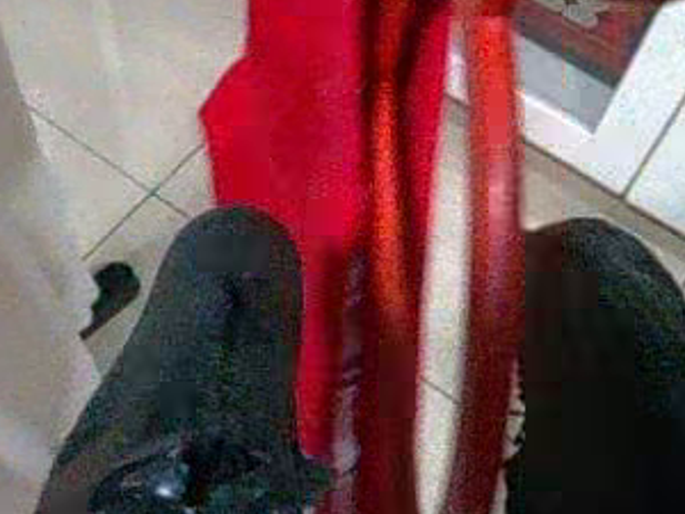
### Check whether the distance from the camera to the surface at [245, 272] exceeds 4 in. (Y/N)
N

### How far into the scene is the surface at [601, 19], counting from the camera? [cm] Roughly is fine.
Estimated at 97 cm.

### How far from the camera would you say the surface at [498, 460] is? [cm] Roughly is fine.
About 9 cm.

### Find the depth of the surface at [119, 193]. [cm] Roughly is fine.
It's about 101 cm away.

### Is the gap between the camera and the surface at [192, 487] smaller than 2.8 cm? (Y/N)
N

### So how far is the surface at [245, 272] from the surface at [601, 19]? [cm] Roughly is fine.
Looks like 96 cm.

